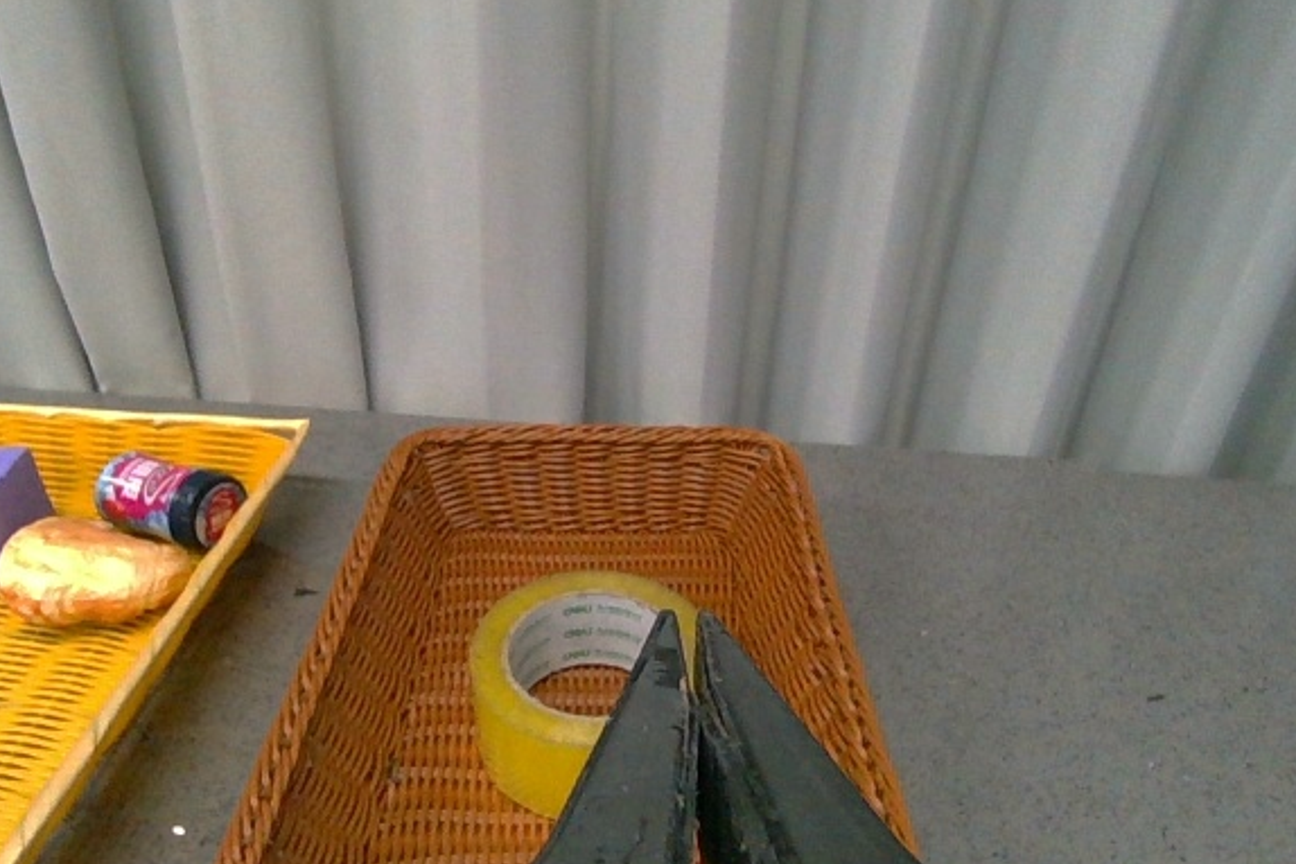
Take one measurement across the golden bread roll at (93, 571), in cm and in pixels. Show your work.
Real size ≈ 5.4 cm
Edge pixels: (90, 621), (98, 522)
Size in pixels = sqrt((98 - 90)^2 + (621 - 522)^2) = 99 px
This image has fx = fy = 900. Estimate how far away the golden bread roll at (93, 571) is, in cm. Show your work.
Distance from the camera = focal length * real size / size in pixels = 900 * 5.4 / 99 = 49.1 cm
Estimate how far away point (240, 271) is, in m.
0.653
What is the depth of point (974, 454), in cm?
66.9
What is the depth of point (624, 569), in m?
0.523
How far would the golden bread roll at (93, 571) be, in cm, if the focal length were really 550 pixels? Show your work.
Distance from the camera = focal length * real size / size in pixels = 550 * 5.4 / 99 = 30.0 cm
